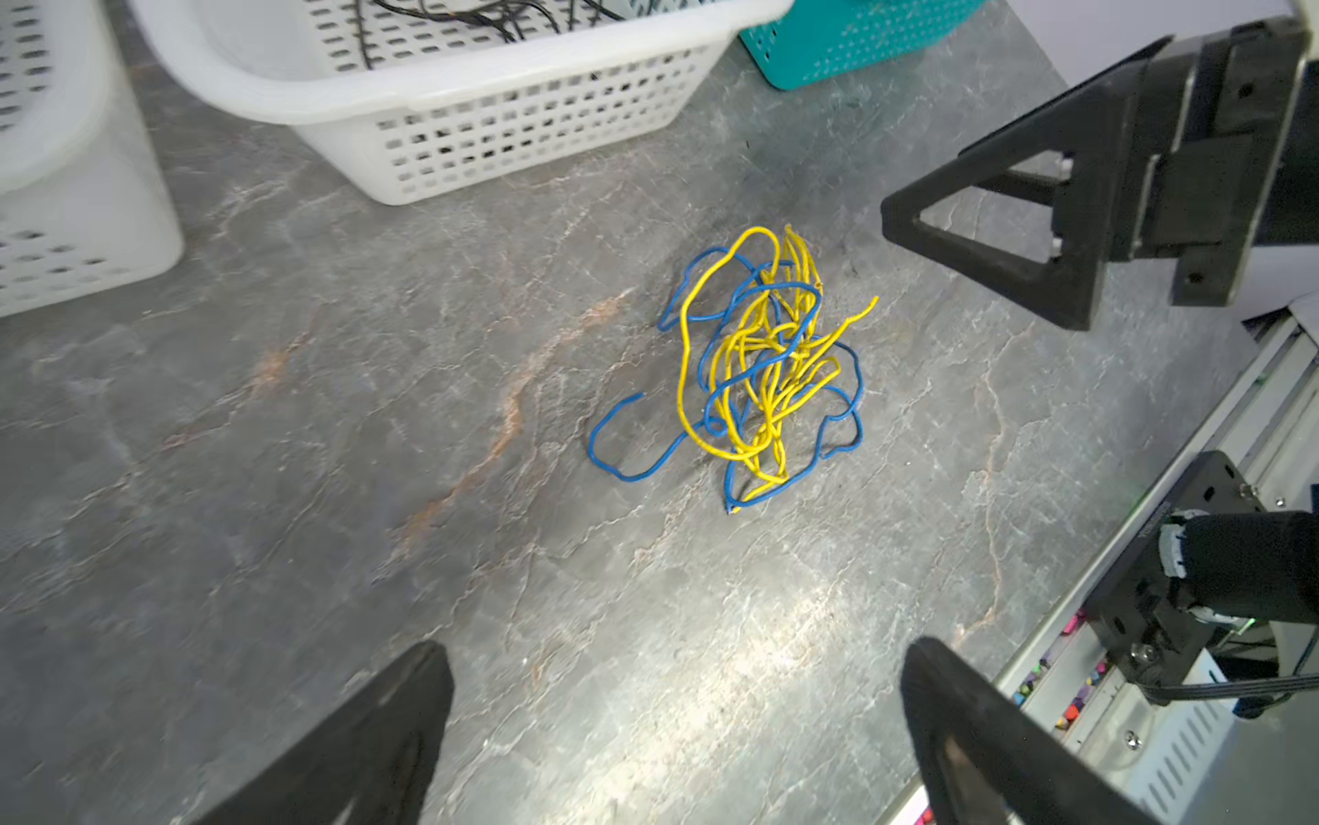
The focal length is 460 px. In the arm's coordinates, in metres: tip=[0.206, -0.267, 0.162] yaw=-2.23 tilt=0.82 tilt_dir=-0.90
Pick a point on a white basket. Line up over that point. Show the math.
White basket: at (433, 93)
Spot straight below the gripper: (589, 614)
Offset right in the picture ≈ -0.074 m
Offset up in the picture ≈ 0.169 m
Picture right, in the arm's axes = (cos(yaw), sin(yaw)) = (cos(-2.23), sin(-2.23)) = (-0.612, -0.790)
Picture up, in the arm's axes = (-sin(yaw), cos(yaw)) = (0.790, -0.612)
Move = offset right · picture right + offset up · picture up = -0.074 · (-0.612, -0.790) + 0.169 · (0.790, -0.612) = (0.179, -0.045) m
New position = tip + move = (0.206, -0.267) + (0.179, -0.045) = (0.385, -0.312) m
Length of the move = √(0.179² + (-0.045)²) = 0.185 m
Lined up before the move (within 0.02 m)? 0.185 ≥ 0.02, so no
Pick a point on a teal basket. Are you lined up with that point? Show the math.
Teal basket: at (835, 36)
Spot straight below the gripper: (589, 614)
Offset right in the picture ≈ 0.134 m
Offset up in the picture ≈ 0.324 m
Picture right, in the arm's axes = (cos(yaw), sin(yaw)) = (cos(-2.23), sin(-2.23)) = (-0.612, -0.790)
Picture up, in the arm's axes = (-sin(yaw), cos(yaw)) = (0.790, -0.612)
Move = offset right · picture right + offset up · picture up = 0.134 · (-0.612, -0.790) + 0.324 · (0.790, -0.612) = (0.174, -0.304) m
New position = tip + move = (0.206, -0.267) + (0.174, -0.304) = (0.380, -0.571) m
Length of the move = √(0.174² + (-0.304)²) = 0.350 m
Lined up (within 0.02 m)? 0.350 ≥ 0.02, so no
